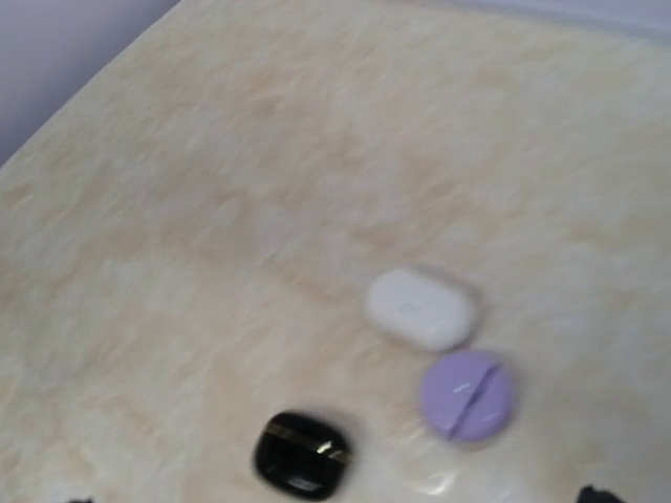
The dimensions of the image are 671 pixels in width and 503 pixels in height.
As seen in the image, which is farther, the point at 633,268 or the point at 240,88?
the point at 240,88

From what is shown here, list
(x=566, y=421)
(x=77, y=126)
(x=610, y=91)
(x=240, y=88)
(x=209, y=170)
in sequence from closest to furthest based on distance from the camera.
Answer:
(x=566, y=421), (x=610, y=91), (x=209, y=170), (x=240, y=88), (x=77, y=126)

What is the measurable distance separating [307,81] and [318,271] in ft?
0.73

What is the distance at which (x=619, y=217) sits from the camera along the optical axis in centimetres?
31.8

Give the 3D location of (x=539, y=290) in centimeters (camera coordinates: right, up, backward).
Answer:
(12.5, -2.3, -30.8)

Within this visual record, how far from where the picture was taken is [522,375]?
11.16 inches

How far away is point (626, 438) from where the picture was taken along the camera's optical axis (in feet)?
0.81

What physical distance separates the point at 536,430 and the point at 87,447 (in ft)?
0.96

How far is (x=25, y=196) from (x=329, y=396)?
0.45 m

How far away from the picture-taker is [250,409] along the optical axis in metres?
0.32

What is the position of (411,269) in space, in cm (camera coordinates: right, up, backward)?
(5.0, -1.1, -32.4)

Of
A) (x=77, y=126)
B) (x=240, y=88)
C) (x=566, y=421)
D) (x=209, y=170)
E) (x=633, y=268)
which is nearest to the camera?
(x=566, y=421)

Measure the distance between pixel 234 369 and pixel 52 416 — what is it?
0.15m

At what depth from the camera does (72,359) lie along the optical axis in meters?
0.39

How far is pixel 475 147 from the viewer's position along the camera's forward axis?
38.8cm

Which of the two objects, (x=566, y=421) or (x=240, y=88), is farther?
(x=240, y=88)

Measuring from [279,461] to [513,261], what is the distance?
184mm

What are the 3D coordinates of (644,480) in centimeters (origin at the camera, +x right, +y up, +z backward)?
(15.7, -11.4, -23.2)

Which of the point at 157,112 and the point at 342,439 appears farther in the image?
the point at 157,112

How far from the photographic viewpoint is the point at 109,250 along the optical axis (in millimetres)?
452

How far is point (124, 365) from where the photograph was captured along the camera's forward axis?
373mm

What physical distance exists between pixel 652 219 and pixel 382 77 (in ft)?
0.87

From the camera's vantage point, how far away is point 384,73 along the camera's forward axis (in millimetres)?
471
